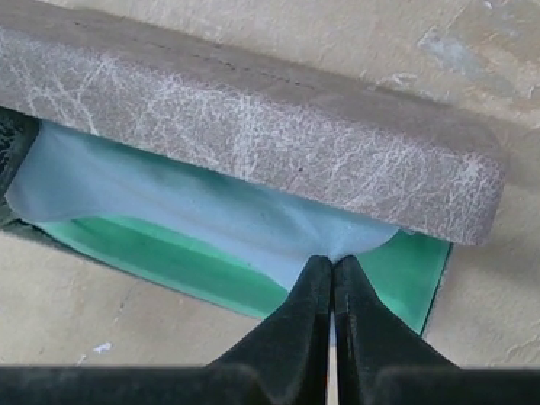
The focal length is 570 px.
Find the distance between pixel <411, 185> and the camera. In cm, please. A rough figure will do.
10 cm.
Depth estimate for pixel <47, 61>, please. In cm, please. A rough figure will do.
12 cm.
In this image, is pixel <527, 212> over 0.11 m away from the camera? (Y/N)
Y.
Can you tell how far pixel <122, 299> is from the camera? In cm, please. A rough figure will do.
23 cm.
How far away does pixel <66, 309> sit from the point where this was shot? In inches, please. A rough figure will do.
9 in.
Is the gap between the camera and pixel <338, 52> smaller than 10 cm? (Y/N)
N.
